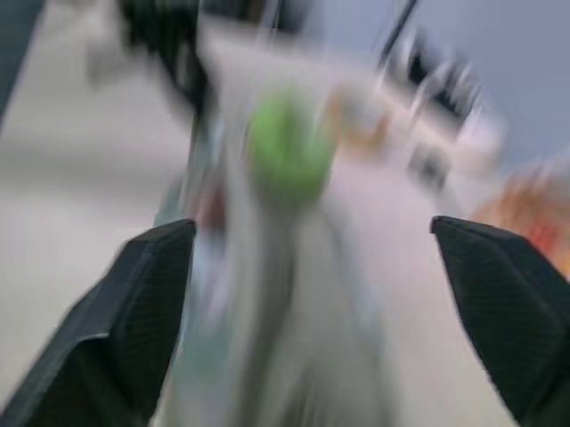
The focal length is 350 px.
Quick one: pixel x=464, y=315 nearer the lens than pixel x=419, y=131? Answer in JSON. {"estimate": true}
Estimate how far from the lens pixel x=418, y=124 is. (in inches) Answer in JSON. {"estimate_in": 24.5}
How far is pixel x=176, y=245 from pixel x=475, y=272 (inches)? Answer in JSON. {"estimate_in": 2.8}
What is the depth value of pixel x=475, y=272 (inches)? Answer in JSON. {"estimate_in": 3.2}
dist pixel x=489, y=246 to pixel x=418, y=124 (inches)? Answer in JSON. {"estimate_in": 23.8}
Distance of pixel x=489, y=246 from the lens (inches)? Answer in JSON. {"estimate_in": 3.0}
How far is pixel x=464, y=315 away from pixel x=419, y=131 (inches)? Answer in JSON. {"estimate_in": 22.9}
Guess how far pixel x=176, y=245 is from the lens. (in inches) Answer in JSON. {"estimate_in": 3.3}
